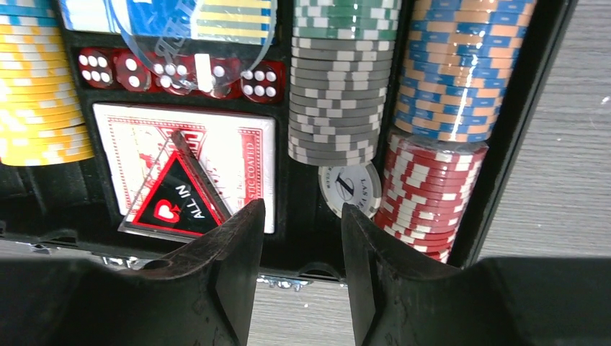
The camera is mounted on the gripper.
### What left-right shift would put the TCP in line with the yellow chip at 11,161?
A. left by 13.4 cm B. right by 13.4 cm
A

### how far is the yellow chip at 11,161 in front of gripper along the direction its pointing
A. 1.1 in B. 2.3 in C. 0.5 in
C

